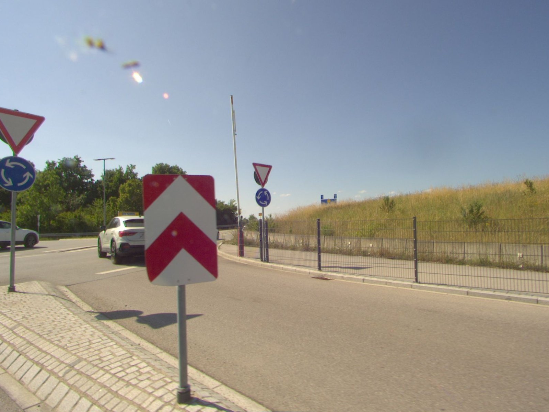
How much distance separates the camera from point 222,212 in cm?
256

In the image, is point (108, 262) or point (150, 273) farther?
point (108, 262)

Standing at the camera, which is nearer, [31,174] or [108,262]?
[31,174]

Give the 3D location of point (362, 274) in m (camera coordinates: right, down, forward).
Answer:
(2.24, 1.69, 8.56)

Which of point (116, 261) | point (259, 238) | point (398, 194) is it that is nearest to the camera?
point (116, 261)

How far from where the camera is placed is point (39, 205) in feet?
144

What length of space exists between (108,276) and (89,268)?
2037mm

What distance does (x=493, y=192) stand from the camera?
19.5 metres

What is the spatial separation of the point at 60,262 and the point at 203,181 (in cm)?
1137

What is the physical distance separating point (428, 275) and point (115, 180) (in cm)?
6226

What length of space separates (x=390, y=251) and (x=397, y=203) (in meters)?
11.0

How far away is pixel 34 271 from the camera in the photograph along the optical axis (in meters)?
9.42

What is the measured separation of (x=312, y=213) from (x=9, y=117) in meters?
21.2

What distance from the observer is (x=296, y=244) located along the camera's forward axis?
17001mm

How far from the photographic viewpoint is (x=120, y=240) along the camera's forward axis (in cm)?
1061

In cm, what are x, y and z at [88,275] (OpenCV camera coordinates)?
(-480, 173, 871)

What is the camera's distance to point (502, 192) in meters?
19.0

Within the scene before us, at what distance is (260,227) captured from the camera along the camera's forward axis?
2331 cm

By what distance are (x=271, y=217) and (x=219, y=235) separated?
22.8 metres

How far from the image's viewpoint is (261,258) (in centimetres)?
1259

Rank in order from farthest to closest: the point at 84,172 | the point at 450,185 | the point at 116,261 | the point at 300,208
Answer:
the point at 84,172 → the point at 300,208 → the point at 450,185 → the point at 116,261

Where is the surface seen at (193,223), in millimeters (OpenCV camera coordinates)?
(-550, 115, 2286)

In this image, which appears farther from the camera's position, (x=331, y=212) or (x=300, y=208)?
(x=300, y=208)
